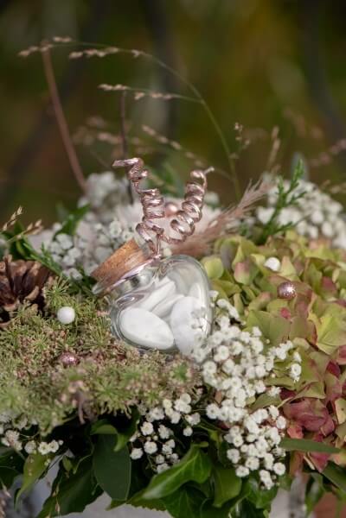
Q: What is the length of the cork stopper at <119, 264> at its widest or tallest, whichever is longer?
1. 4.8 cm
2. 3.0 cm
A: 2. 3.0 cm
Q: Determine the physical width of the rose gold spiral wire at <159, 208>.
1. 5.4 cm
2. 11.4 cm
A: 1. 5.4 cm
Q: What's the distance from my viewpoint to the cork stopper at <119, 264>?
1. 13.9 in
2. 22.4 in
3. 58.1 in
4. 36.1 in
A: 2. 22.4 in
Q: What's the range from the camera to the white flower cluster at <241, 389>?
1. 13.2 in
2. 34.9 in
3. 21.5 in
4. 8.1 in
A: 3. 21.5 in
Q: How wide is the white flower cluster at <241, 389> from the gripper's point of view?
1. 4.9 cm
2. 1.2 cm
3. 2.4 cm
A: 1. 4.9 cm
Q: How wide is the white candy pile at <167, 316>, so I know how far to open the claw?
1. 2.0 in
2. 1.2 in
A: 1. 2.0 in
